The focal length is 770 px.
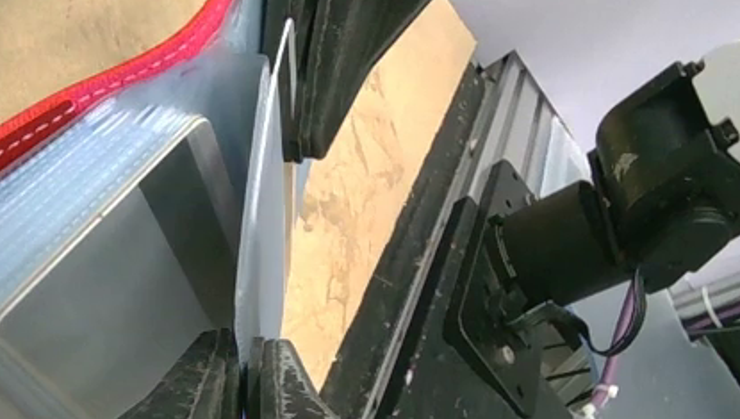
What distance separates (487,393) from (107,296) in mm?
294

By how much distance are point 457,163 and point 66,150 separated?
0.396 metres

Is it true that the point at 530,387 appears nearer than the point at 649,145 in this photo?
No

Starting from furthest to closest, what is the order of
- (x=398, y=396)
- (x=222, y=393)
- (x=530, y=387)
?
(x=530, y=387)
(x=398, y=396)
(x=222, y=393)

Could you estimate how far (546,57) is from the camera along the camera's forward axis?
71.4cm

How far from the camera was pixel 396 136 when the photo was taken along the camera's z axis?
18.10 inches

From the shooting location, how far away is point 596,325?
0.528 m

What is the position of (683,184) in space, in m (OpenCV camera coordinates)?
(0.148, -0.012, 0.385)

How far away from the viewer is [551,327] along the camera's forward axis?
1.513 ft

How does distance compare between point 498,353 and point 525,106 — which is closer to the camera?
point 498,353

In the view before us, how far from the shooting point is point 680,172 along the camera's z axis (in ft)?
1.247

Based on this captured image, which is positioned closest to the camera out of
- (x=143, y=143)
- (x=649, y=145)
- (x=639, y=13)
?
(x=143, y=143)

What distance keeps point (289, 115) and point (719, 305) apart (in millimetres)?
684

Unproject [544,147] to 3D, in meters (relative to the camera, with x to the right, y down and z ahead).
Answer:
(0.144, -0.052, 0.668)

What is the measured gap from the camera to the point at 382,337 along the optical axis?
0.354 metres

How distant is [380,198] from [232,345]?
0.939 ft

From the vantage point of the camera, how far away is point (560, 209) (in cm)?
44.4

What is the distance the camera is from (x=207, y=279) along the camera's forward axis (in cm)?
15.9

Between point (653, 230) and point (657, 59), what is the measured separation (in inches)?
13.35

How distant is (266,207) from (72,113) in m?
0.041

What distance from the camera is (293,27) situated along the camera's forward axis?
0.168 meters

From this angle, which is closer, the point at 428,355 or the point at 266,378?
the point at 266,378

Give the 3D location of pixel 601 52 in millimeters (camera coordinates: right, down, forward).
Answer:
(200, -137, 700)
